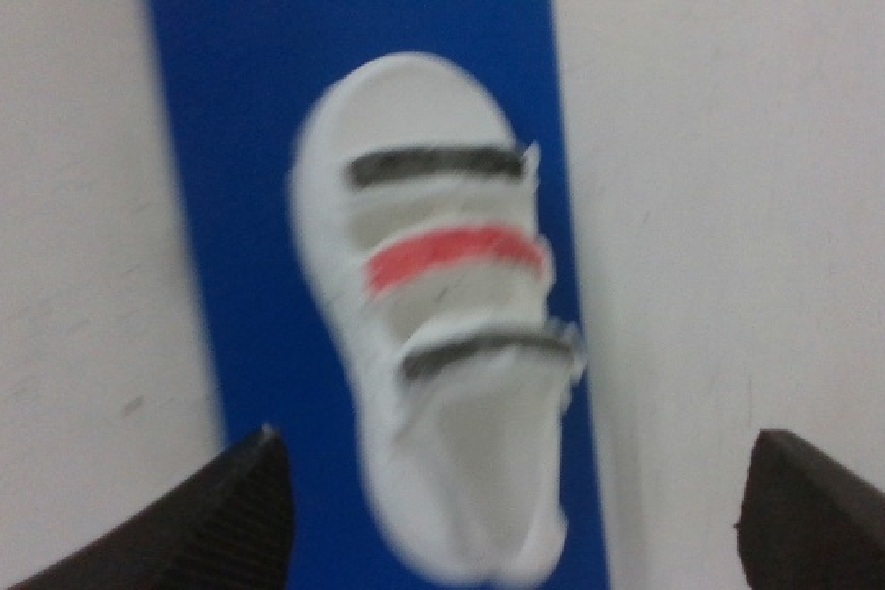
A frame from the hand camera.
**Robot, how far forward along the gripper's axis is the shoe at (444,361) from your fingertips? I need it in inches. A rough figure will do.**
2 in from the fingertips.

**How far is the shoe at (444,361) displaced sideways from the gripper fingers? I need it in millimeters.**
I'd say 13 mm left.

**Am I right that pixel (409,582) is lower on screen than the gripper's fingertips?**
Yes.

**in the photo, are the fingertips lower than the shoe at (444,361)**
Yes.

